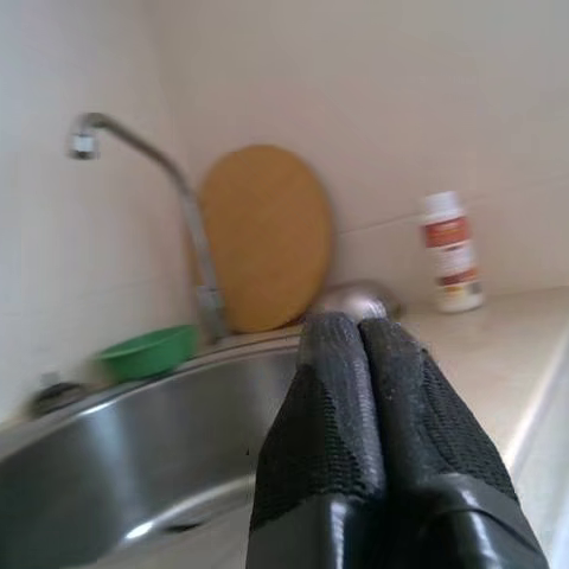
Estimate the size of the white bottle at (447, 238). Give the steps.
Real span ≈ 13.3 cm
Endpoints: (439, 194), (461, 310)
Apparent span = √((461 - 439)² + (310 - 194)²) = 118 px
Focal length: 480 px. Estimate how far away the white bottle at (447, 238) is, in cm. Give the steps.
Depth = focal length × real span / apparent span = 480 × 13.3 / 118 = 54.1 cm
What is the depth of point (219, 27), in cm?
77.8
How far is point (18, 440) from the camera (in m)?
0.496
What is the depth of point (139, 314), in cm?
74.2
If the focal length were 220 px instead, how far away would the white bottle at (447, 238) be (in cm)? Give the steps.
Depth = focal length × real span / apparent span = 220 × 13.3 / 118 = 24.8 cm
